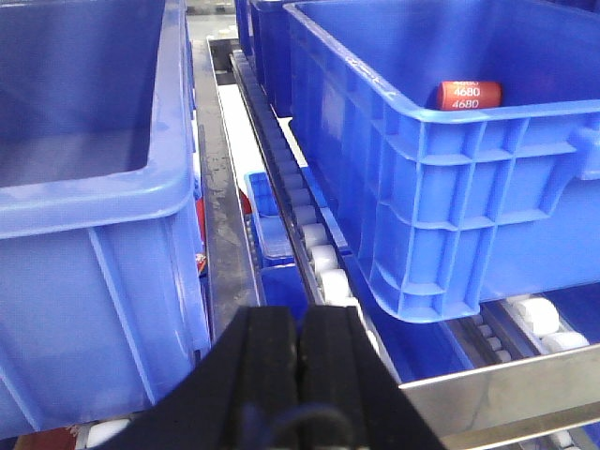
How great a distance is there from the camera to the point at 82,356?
9.65 inches

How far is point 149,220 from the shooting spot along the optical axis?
202 millimetres

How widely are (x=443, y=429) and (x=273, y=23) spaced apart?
1.708 ft

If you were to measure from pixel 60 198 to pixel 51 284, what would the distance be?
51 millimetres

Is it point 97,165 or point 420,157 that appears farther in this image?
point 97,165

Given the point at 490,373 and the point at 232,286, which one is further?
the point at 232,286

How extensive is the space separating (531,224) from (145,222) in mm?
255

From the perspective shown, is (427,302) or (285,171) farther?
(285,171)

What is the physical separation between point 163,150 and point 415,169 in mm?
150

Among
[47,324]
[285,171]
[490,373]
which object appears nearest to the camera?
[47,324]

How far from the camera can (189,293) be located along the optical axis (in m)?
0.248

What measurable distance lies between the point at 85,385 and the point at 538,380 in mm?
278

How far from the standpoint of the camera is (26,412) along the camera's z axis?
0.246m

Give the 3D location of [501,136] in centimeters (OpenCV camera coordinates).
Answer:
(12.2, -3.9, 26.7)

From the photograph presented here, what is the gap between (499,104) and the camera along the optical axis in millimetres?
666

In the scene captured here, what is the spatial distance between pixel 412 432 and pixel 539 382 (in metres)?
0.287

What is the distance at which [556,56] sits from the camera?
556 mm

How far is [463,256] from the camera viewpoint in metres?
0.316

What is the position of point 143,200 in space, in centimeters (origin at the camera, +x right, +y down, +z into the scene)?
(-5.9, -0.2, 19.0)

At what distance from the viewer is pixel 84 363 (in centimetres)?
24.8

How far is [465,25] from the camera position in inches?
25.28

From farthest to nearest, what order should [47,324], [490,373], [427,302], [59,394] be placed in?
[427,302], [490,373], [59,394], [47,324]

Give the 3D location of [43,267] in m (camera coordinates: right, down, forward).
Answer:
(-0.108, 0.028, 0.208)
